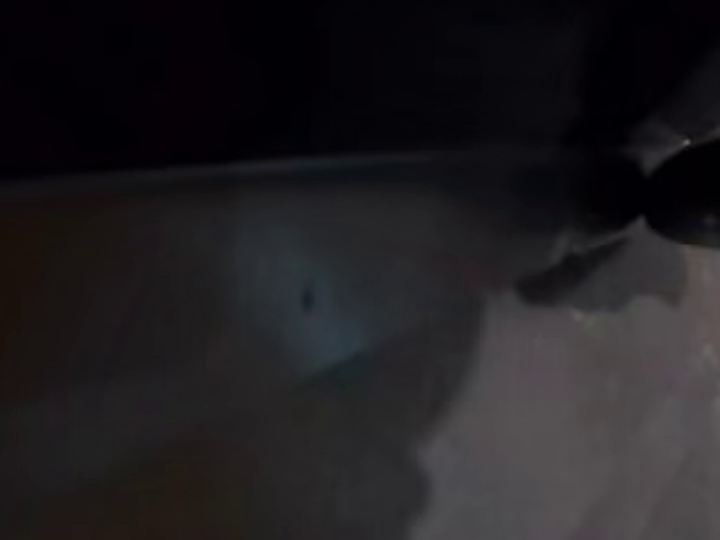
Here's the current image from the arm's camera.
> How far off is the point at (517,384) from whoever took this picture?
about 8.6 cm
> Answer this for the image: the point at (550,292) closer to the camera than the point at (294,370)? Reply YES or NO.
NO
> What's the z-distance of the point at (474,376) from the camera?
about 8.2 cm
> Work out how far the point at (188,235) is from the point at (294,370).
about 1.9 cm
